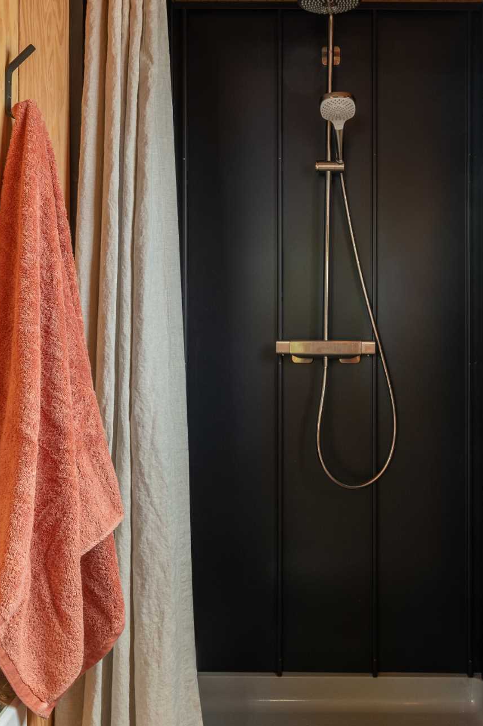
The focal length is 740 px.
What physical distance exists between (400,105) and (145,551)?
1.63 meters

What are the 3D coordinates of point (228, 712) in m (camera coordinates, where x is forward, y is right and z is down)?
(2.46, -0.03, 1.11)

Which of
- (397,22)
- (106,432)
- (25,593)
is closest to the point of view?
(25,593)

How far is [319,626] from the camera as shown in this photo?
8.18ft

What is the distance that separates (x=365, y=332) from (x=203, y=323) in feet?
1.79

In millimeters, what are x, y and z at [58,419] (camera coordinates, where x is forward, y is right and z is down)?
(1281, -296, 89)

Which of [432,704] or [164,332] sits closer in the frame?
[164,332]

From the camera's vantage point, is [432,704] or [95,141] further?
[432,704]

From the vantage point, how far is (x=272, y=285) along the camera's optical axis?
2.47 metres

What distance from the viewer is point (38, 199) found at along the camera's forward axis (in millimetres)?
1287

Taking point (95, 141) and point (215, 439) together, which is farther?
point (215, 439)

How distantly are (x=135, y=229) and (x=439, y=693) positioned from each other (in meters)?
1.80

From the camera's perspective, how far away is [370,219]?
94.3 inches

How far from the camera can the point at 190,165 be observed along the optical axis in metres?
2.48

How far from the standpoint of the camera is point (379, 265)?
2.41 metres

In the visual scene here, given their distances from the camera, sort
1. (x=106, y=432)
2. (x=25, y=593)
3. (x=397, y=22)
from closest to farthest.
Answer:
1. (x=25, y=593)
2. (x=106, y=432)
3. (x=397, y=22)

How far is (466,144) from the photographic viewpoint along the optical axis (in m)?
2.34

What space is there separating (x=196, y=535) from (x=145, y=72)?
1.53 metres

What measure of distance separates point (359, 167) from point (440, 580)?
1.40 metres

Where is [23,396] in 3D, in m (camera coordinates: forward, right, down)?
(1.20, -0.33, 0.05)

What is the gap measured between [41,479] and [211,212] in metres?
1.39

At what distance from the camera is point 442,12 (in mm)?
2313

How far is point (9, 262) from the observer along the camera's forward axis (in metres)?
1.27
